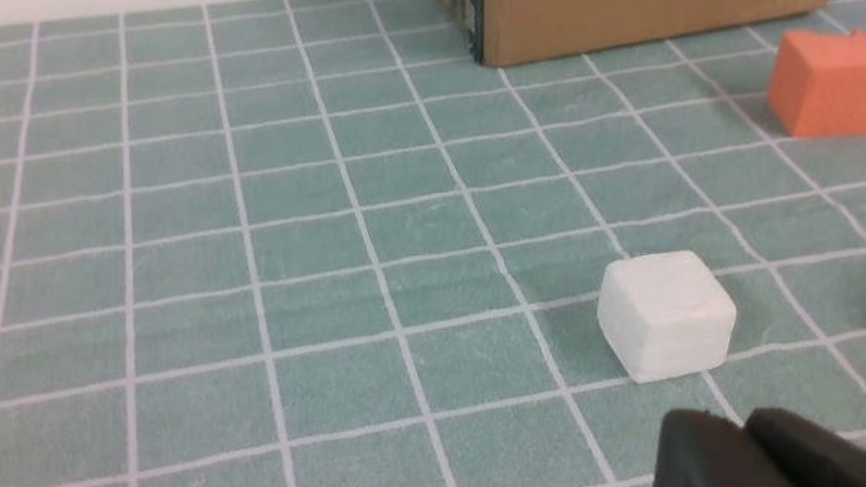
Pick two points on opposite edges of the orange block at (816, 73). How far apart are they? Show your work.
Real span ≈ 4.7 cm
Opposite edges: (816, 33), (816, 136)
Span in pixels = 136 - 33 = 103 px
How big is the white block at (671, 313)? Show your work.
Real span ≈ 4.6 cm
Opposite edges: (600, 328), (732, 301)
Span in pixels = √((732 - 600)² + (328 - 301)²) = 135 px
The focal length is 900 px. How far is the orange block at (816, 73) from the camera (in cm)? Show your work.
Depth = focal length · real span / span in pixels = 900 · 4.7 / 103 = 41.1 cm
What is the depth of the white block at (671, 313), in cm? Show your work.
Depth = focal length · real span / span in pixels = 900 · 4.6 / 135 = 30.7 cm
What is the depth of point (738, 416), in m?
0.31
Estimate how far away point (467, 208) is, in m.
0.40
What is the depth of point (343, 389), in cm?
32.7
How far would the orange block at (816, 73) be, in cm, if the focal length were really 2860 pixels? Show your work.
Depth = focal length · real span / span in pixels = 2860 · 4.7 / 103 = 130.5 cm
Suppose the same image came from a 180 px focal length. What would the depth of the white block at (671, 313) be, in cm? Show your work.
Depth = focal length · real span / span in pixels = 180 · 4.6 / 135 = 6.1 cm
